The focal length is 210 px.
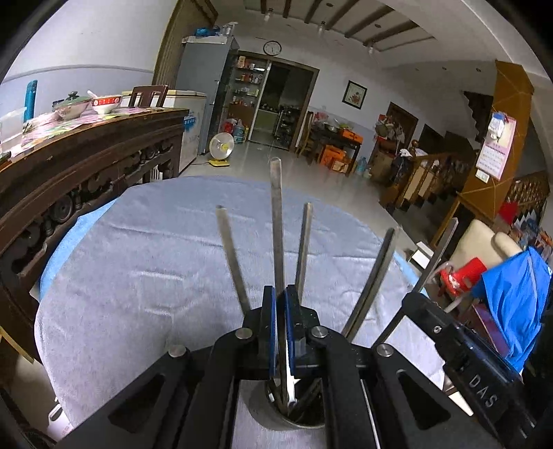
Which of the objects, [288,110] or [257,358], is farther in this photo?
[288,110]

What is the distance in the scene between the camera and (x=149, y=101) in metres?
0.974

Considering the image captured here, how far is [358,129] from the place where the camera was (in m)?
4.100

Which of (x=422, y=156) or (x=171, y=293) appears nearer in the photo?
(x=171, y=293)

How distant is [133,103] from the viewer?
1.012 metres

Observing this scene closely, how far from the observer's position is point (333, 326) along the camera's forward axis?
323mm

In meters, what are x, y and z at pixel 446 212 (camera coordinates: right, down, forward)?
(2.526, -0.372, 2.388)

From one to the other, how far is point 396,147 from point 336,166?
1.920m

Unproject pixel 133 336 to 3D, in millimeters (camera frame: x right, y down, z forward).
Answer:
(-188, 131, 213)

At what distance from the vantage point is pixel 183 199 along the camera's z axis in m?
0.516

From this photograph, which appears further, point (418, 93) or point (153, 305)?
point (418, 93)

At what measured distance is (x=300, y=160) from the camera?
3.904m

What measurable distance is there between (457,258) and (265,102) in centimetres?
466.7

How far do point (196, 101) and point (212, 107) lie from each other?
650mm

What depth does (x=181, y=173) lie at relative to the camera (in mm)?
2126

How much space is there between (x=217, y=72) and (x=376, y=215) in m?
2.849

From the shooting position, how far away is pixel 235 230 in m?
0.469
